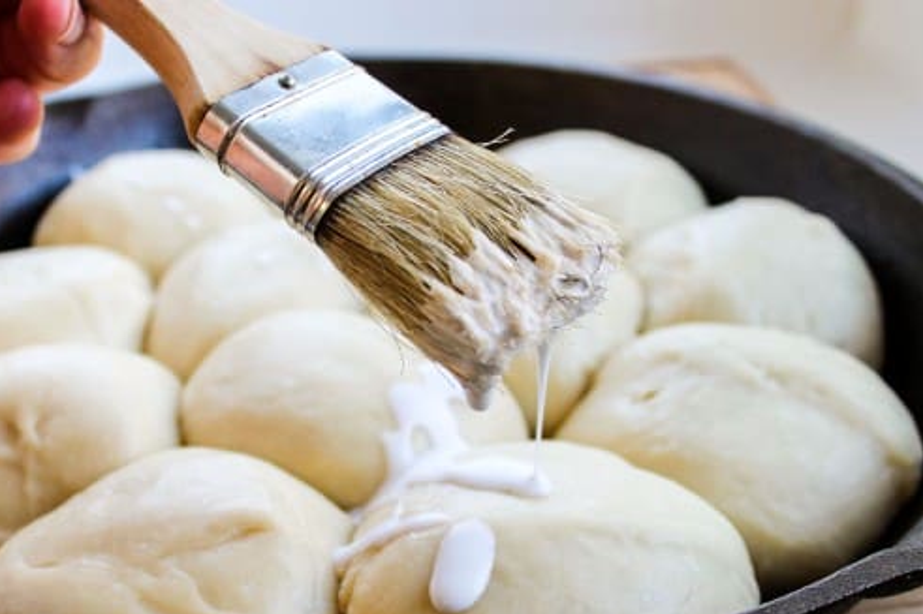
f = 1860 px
Query: The metal brush ferrule, length end to end?
A. 6 cm B. 4 cm C. 9 cm
Result: B
Query: How far away does the metal brush ferrule sit from the point where this was shot?
A. 65 cm B. 31 cm
Result: B
Query: Any idea how wide the brush bristle is?
A. 2 cm B. 3 cm C. 15 cm D. 7 cm
Result: B
Query: how wide the white glaze drizzle at (440,464) is?
A. 4 cm B. 5 cm
Result: A
